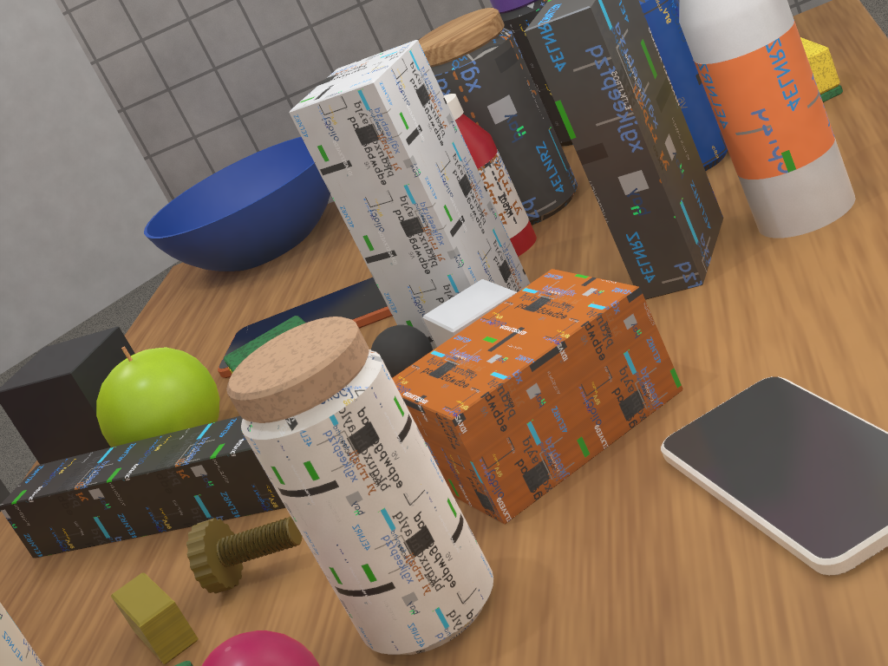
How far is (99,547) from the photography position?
0.84 metres

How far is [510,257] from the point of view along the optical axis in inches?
35.08

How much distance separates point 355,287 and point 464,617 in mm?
483

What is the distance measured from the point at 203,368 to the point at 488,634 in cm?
37.8

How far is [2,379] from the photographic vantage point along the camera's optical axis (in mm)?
3821

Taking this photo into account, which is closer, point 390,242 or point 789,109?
point 789,109

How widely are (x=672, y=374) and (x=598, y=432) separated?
0.05 metres

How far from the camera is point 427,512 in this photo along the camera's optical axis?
0.58m

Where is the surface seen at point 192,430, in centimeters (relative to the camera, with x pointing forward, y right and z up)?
(82.7, -15.3, -5.9)

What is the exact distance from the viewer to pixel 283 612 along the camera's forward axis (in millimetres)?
680

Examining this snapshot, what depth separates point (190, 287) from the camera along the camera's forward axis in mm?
1271

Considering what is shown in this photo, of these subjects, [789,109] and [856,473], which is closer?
[856,473]

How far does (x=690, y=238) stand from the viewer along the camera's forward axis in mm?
798

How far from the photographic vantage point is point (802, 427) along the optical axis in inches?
23.92

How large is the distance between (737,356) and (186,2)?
2.698 feet

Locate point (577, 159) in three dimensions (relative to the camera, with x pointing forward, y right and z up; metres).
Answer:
(1.106, 0.109, 0.141)

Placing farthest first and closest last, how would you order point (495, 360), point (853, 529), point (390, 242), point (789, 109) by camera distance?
point (390, 242)
point (789, 109)
point (495, 360)
point (853, 529)
